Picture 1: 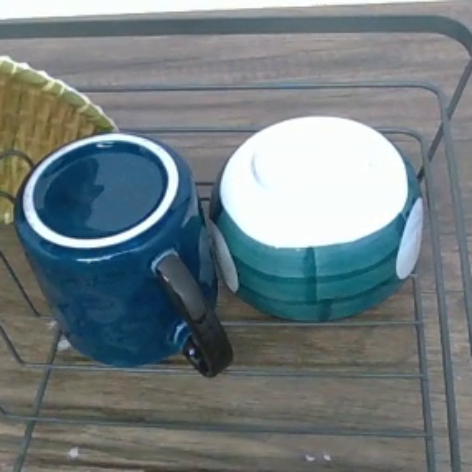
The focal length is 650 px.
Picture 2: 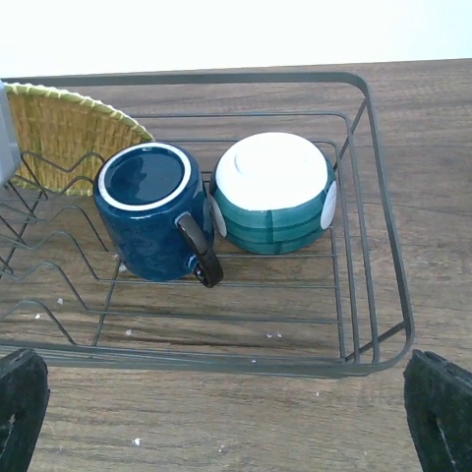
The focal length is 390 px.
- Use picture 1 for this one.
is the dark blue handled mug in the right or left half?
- Left
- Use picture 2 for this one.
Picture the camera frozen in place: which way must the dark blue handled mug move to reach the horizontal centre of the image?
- Right
